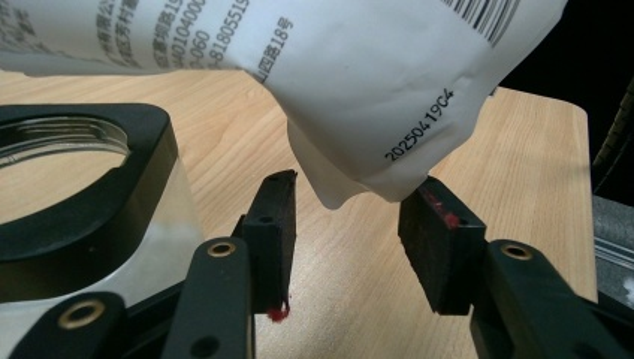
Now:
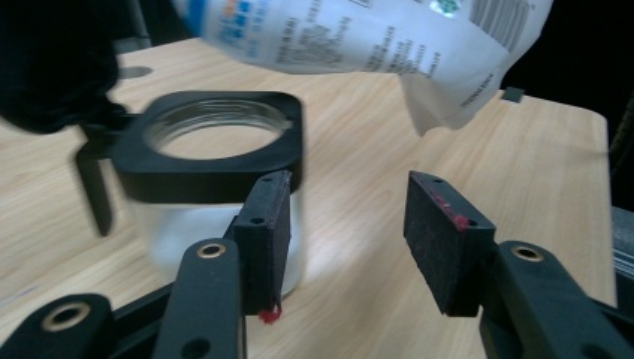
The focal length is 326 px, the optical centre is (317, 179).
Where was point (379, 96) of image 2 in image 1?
hidden
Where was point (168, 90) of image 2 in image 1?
[88, 89]
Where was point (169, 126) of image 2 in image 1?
out of view
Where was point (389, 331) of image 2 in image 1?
out of view
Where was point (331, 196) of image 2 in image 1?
hidden
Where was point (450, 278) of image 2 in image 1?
on the gripper
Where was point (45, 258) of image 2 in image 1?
out of view
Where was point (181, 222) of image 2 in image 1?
out of view
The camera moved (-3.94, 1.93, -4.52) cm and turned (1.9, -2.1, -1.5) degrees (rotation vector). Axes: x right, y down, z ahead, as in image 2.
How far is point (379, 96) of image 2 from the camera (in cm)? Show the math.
In image 1: hidden, so can't triangulate
Depth by eye ≈ 37.9 cm
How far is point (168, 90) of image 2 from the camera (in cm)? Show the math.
In image 1: (88, 89)
Lens distortion: small
Corrected for the turn = (88, 89) rotated by (-1.9, 2.1, 1.5) degrees = (109, 97)
Parallax in x = 109 - 168 = -59 px
Pixels from centre = 109 - 317 = -208 px
Depth = (focal length * move right - pixels from centre * move ahead) / parallax = (326 * (-3.94) - (-208) * (-4.52)) / (-59) = (-1284.44 - 940.16) / (-59) = -2224.6 / (-59) = 37.7 cm
